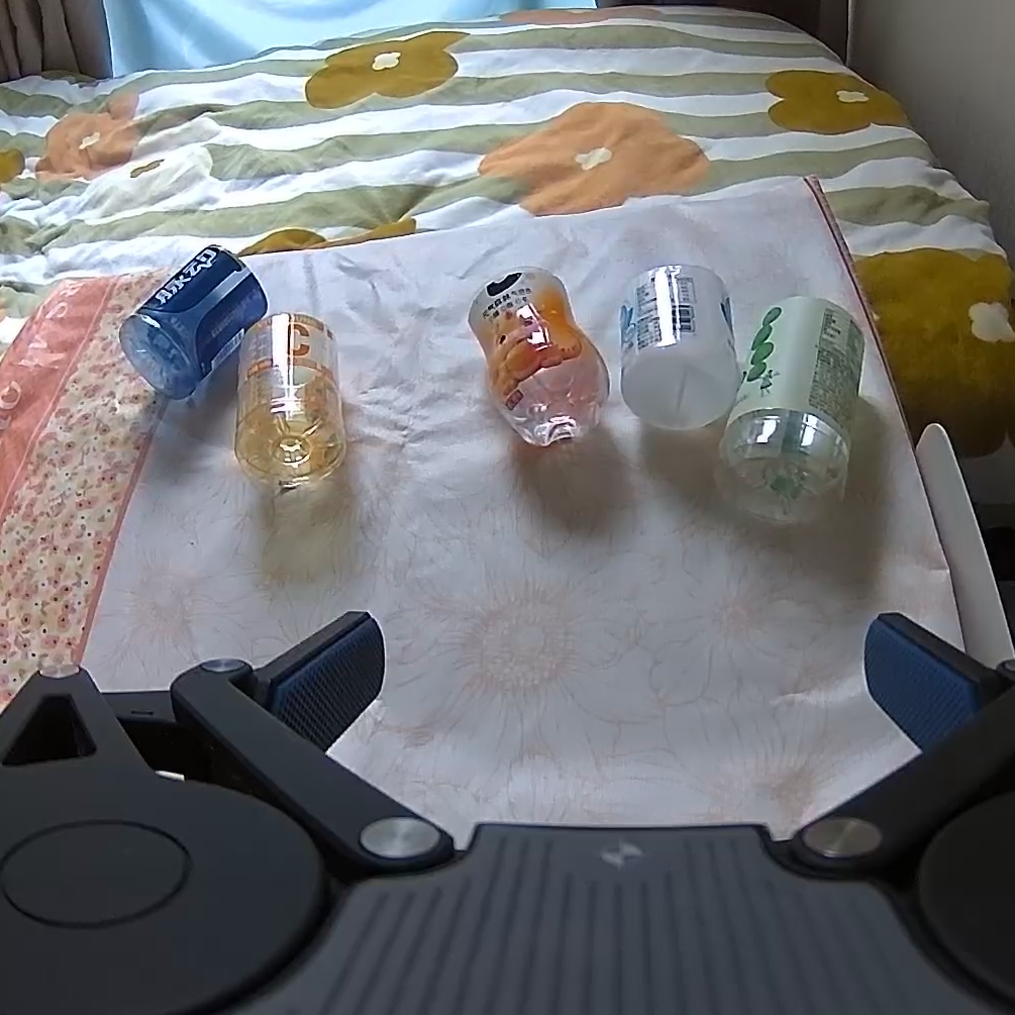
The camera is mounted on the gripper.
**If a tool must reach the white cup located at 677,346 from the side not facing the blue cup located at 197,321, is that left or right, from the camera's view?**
right

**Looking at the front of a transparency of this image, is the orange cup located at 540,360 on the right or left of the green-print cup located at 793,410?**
left

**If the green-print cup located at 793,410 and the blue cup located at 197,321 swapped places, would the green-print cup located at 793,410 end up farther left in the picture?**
yes

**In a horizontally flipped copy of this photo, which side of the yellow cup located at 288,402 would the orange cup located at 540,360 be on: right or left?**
left

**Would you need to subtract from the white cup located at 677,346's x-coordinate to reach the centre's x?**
yes

